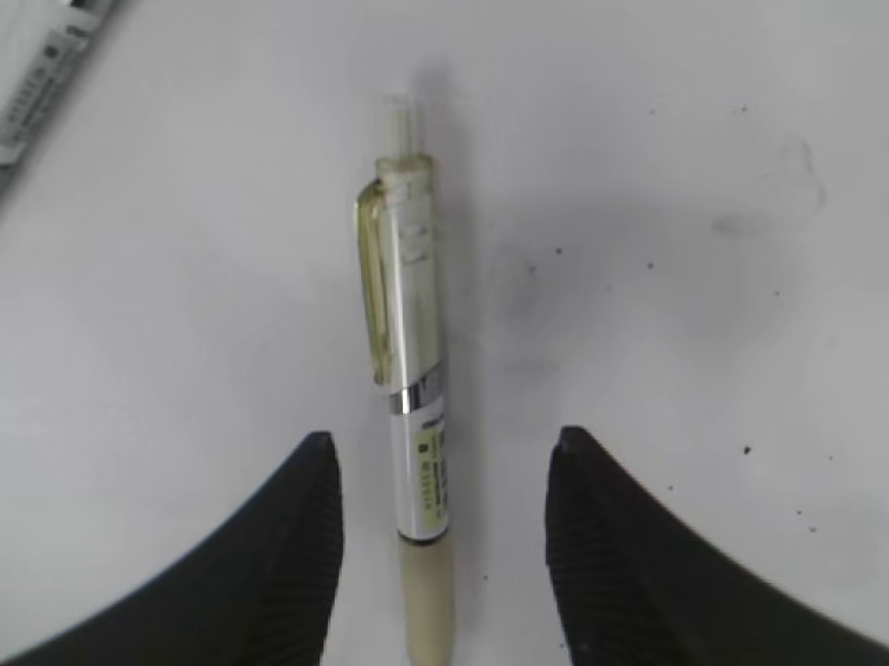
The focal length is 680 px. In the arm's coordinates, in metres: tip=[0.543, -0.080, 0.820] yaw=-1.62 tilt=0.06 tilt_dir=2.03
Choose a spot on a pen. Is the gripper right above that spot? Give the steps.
Pen: at (393, 208)
Where the gripper would land: (444, 381)
Gap right in the image: about -0.010 m
Gap up in the image: about 0.037 m
Image right, in the arm's axes = (cos(yaw), sin(yaw)) = (cos(-1.62), sin(-1.62)) = (-0.049, -0.999)
Image up, in the arm's axes = (-sin(yaw), cos(yaw)) = (0.999, -0.049)
Move = gap right * image right + gap up * image up = -0.010 * (-0.049, -0.999) + 0.037 * (0.999, -0.049) = (0.037, 0.008) m
Goal = tip + move = (0.543, -0.080) + (0.037, 0.008) = (0.580, -0.072) m
Distance to move = sqrt(0.037^2 + 0.008^2) = 0.038 m
Lined up (within 0.02 m)? 0.038 >= 0.02, so no
